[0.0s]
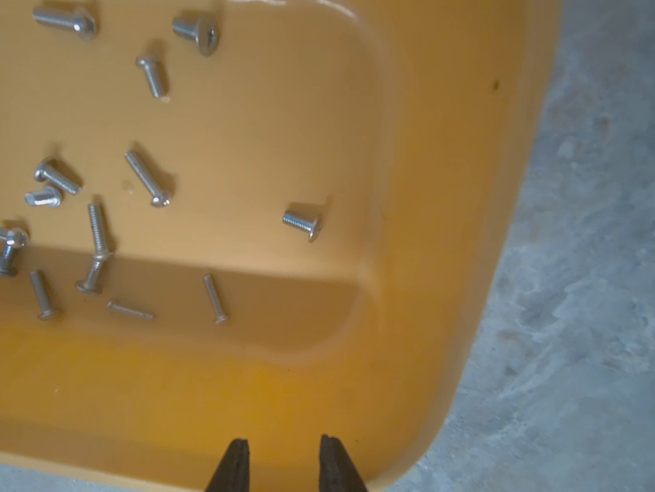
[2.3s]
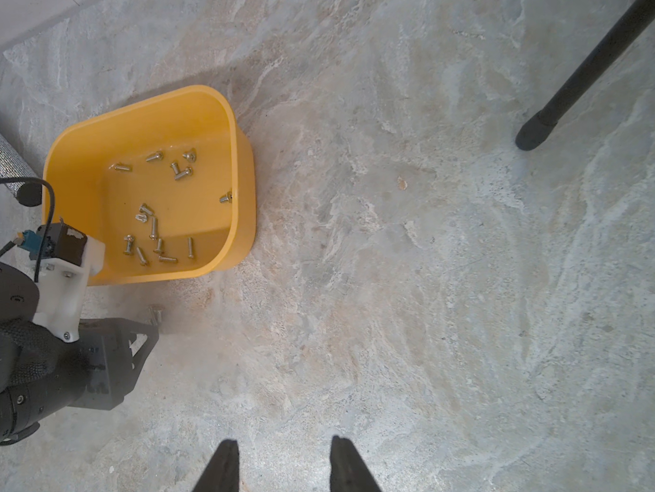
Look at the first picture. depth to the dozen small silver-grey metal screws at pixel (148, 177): 12.9 cm
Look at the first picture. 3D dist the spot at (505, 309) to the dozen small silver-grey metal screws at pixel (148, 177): 16.4 cm
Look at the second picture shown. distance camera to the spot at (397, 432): 28.1 cm
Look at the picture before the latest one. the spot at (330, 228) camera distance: 13.7 cm
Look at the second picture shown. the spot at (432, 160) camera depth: 30.2 cm
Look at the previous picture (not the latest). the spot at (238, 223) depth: 13.6 cm
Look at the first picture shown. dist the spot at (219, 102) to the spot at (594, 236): 15.6 cm
